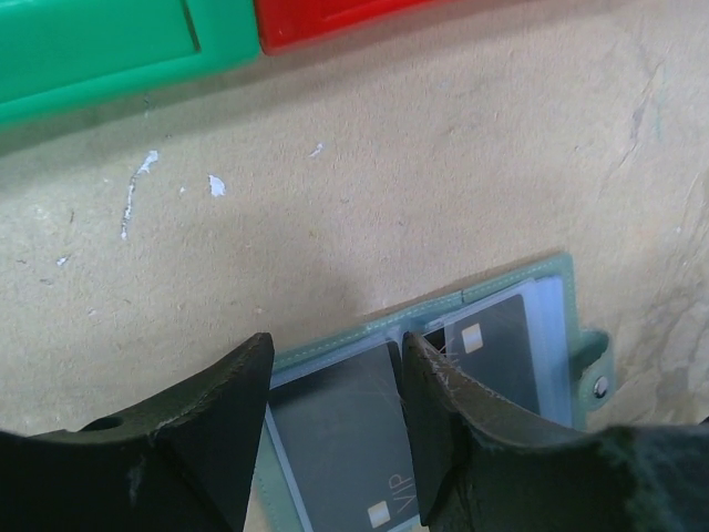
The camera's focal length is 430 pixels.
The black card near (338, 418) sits 4 centimetres from the gripper's fingertips.
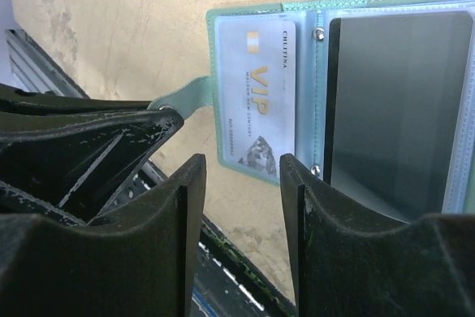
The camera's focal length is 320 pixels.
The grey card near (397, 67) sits 8 centimetres from the gripper's fingertips.
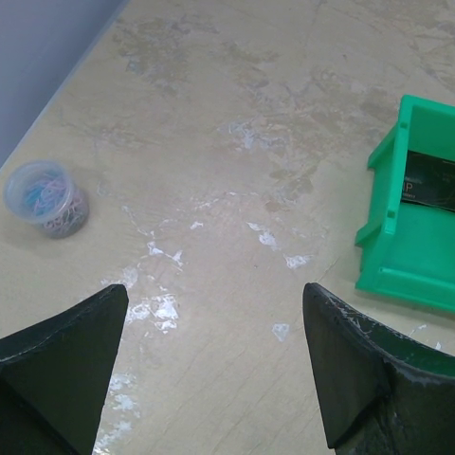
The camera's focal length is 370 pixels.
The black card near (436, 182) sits 34 centimetres from the gripper's fingertips.
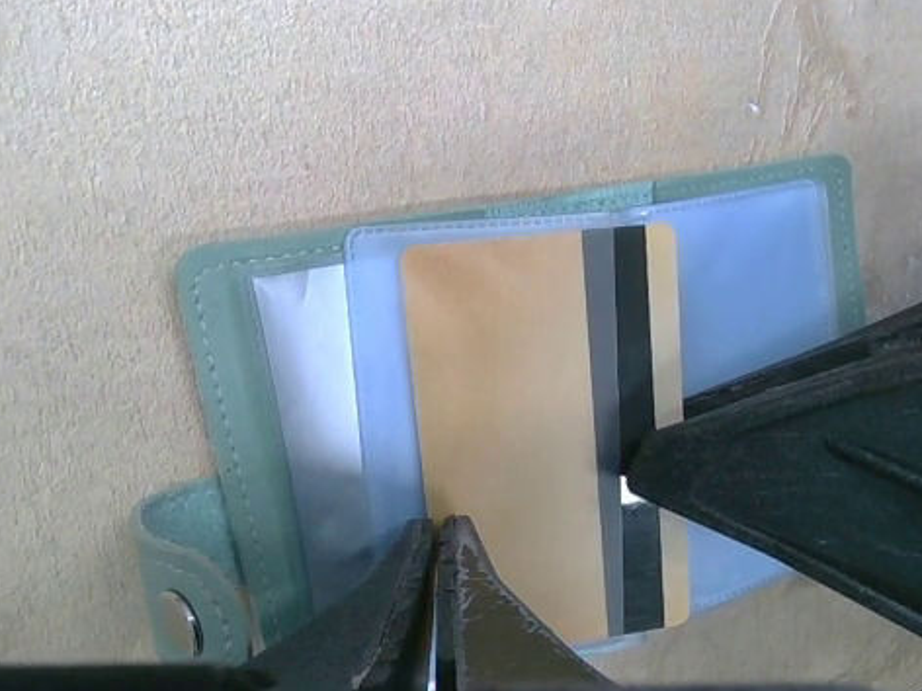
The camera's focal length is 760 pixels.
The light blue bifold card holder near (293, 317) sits 5 centimetres from the gripper's fingertips.
